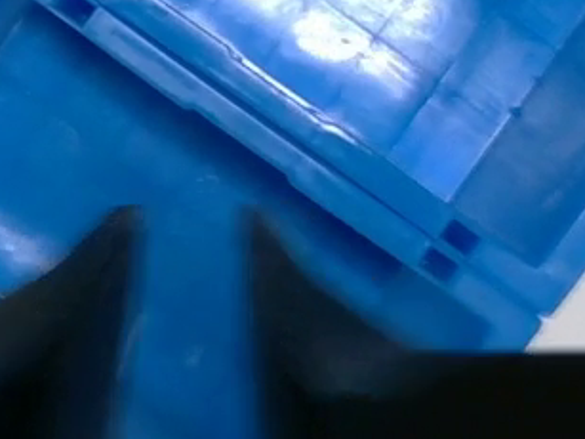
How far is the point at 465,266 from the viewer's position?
23.3cm

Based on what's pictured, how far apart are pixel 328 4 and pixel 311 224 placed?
3.83 inches

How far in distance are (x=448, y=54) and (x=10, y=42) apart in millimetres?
195

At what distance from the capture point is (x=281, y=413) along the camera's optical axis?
6.7cm

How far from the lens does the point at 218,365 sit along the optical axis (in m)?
0.35

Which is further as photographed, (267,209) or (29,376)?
(267,209)

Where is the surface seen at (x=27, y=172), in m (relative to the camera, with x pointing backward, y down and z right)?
(-0.329, -0.021, -0.120)

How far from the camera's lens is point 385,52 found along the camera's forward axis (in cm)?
32.8

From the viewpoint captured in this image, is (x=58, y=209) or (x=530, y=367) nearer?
(x=530, y=367)

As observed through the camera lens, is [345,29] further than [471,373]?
Yes

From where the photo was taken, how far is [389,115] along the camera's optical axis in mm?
332

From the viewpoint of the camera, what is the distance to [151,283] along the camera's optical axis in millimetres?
340

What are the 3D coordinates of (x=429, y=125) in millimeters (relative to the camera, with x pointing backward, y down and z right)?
(-334, -42, 60)

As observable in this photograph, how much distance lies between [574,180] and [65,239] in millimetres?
213

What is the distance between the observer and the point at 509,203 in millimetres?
279

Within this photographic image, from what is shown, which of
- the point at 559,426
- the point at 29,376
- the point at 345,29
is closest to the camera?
the point at 559,426

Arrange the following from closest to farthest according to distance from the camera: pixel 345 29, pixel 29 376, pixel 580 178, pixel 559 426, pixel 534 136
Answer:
pixel 559 426
pixel 29 376
pixel 580 178
pixel 534 136
pixel 345 29

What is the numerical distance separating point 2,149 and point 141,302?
94mm

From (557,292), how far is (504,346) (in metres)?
0.02

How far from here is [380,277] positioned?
0.34 meters

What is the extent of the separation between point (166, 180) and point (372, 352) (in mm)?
261

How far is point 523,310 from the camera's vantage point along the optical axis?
23.6cm

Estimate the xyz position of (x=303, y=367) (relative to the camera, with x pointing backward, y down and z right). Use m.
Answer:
(-0.074, 0.014, 0.001)
